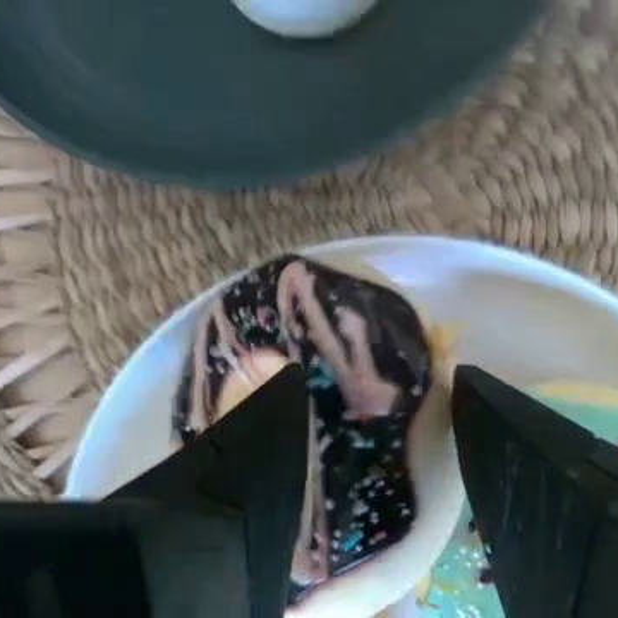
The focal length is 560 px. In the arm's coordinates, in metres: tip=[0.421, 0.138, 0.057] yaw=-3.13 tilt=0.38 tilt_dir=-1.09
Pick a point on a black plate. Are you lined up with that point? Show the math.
Black plate: pixel (193, 100)
Going straight down, the gripper lands at: (385, 399)
Error right in the picture ≈ -0.061 m
Error up in the picture ≈ 0.078 m
Picture right, in the arm's axes = (cos(yaw), sin(yaw)) = (cos(-3.13), sin(-3.13)) = (-1.000, -0.012)
Picture up, in the arm's axes = (-sin(yaw), cos(yaw)) = (0.012, -1.000)
Move = error right × picture right + error up × picture up = -0.061 × (-1.000, -0.012) + 0.078 × (0.012, -1.000) = (0.062, -0.077) m
New position = tip + move = (0.421, 0.138) + (0.062, -0.077) = (0.483, 0.061) m
Length of the move = √(0.062² + (-0.077)²) = 0.099 m
Lined up (within 0.02 m)? 0.099 ≥ 0.02, so no
